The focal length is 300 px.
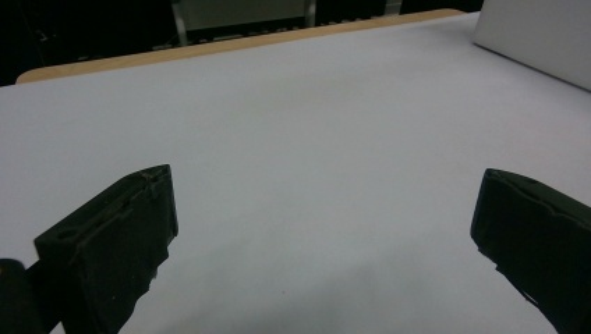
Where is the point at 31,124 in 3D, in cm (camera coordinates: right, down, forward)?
(-23.2, -3.8, 26.4)

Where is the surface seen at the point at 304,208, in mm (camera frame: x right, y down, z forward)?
(6, 27, 201)

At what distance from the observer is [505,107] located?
30.7cm

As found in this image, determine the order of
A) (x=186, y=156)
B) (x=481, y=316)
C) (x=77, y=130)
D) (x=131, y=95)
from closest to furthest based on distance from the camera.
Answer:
1. (x=481, y=316)
2. (x=186, y=156)
3. (x=77, y=130)
4. (x=131, y=95)

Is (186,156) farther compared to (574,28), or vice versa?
(574,28)

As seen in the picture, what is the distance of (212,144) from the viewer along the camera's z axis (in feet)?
0.82

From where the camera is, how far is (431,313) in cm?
15.1

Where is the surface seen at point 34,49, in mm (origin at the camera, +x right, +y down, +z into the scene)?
(-965, -437, 1110)

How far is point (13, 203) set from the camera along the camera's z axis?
197 millimetres

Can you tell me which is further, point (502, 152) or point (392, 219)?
point (502, 152)

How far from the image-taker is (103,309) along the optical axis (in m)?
0.06

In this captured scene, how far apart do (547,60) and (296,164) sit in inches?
13.84

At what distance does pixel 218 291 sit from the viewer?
0.516 feet

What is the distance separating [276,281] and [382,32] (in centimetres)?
43.9

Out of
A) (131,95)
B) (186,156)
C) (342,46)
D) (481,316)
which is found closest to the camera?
(481,316)

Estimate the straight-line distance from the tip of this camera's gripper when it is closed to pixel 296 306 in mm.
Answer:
75

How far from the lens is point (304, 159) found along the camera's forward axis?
239 mm

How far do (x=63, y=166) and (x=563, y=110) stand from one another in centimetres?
45.9

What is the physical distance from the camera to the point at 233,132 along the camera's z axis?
0.26 metres

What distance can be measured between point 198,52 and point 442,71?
13.31 inches

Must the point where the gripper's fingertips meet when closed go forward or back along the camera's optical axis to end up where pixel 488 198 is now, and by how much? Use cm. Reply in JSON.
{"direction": "back", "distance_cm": 3.1}

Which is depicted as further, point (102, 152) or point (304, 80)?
point (304, 80)

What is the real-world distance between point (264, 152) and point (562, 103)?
32.0cm

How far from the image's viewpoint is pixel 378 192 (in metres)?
0.21

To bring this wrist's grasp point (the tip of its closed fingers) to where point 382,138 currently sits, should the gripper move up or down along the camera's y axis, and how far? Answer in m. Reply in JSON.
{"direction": "up", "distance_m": 0.033}

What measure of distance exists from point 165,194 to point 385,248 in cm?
13.9

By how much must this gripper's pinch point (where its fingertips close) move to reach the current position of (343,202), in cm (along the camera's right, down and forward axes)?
(2.3, 1.6, 9.2)
